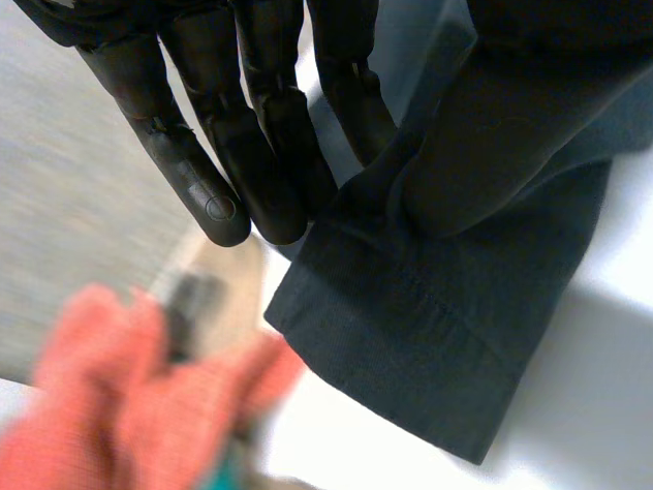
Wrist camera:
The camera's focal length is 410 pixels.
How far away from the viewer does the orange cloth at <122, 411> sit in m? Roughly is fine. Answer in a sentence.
The depth of the orange cloth at <122, 411> is 0.28 metres.

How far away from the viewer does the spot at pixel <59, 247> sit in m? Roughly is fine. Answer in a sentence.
The depth of the spot at pixel <59, 247> is 0.59 metres.

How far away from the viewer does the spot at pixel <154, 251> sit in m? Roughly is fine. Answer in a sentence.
The depth of the spot at pixel <154, 251> is 0.66 metres.

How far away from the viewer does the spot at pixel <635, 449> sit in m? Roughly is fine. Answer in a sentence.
The depth of the spot at pixel <635, 449> is 0.16 metres.

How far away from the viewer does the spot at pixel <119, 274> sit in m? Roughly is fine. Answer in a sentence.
The depth of the spot at pixel <119, 274> is 0.64 metres.

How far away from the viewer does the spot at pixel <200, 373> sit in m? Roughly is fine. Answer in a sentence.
The depth of the spot at pixel <200, 373> is 0.27 metres.

